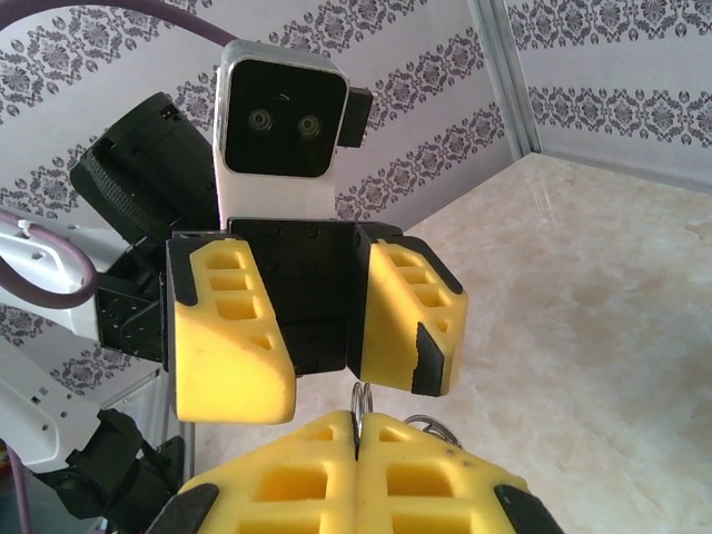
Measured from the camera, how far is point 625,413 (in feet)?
1.190

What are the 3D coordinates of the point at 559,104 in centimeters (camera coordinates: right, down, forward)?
(33.2, -27.5, 71.2)

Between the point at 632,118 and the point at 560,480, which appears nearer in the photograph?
the point at 560,480

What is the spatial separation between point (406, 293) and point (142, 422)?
0.673 meters

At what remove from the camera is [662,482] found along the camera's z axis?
314 mm

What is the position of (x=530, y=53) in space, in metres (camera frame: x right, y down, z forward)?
(0.284, -0.355, 0.707)

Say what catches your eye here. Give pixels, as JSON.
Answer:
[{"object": "small silver split ring", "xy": [359, 398]}]

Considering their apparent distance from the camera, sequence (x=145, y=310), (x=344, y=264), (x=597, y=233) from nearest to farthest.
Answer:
(x=344, y=264) < (x=145, y=310) < (x=597, y=233)

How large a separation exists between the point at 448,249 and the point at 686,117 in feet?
1.102

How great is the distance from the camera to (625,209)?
1.832 feet

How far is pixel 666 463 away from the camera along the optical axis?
12.66 inches

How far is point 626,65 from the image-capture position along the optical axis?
22.10 inches

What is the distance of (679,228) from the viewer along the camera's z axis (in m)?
0.492

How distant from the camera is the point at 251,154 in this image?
0.165 m

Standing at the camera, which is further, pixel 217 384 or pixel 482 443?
pixel 482 443

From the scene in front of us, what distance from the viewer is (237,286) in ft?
0.433

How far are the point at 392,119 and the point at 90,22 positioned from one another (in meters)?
0.453

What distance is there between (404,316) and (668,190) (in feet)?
1.860
